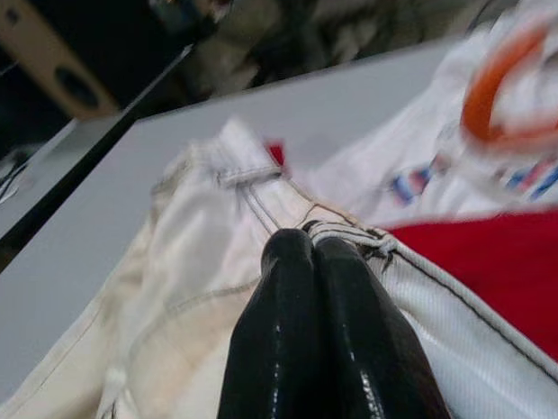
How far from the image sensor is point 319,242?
0.291ft

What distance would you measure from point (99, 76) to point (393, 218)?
0.777 meters

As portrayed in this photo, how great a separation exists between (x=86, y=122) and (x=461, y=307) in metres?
0.967

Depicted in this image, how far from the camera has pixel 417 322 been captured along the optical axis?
8.6 cm

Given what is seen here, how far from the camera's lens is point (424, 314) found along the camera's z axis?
85mm

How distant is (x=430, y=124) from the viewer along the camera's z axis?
1.125 ft

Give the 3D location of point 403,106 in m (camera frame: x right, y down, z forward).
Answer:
(0.130, -0.108, 0.384)

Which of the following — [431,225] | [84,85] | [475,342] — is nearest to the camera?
[475,342]

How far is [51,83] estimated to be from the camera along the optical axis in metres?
0.892

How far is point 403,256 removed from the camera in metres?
0.095

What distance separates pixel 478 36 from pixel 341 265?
0.411 metres

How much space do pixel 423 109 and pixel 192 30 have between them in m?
0.770

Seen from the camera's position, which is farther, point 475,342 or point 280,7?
point 280,7

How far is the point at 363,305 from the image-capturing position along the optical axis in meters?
0.064

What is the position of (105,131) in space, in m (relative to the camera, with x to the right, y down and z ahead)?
(-0.376, -0.170, 0.796)

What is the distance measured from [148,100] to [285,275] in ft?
2.992

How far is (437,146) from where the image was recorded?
32.1 cm

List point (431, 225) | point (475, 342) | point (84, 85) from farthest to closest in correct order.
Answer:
point (84, 85), point (431, 225), point (475, 342)

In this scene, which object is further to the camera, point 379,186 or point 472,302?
point 379,186

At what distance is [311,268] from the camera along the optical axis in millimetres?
75

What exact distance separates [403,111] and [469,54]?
0.088 m

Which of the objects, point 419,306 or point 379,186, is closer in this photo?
point 419,306

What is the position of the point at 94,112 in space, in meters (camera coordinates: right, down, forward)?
(-0.455, -0.240, 0.908)
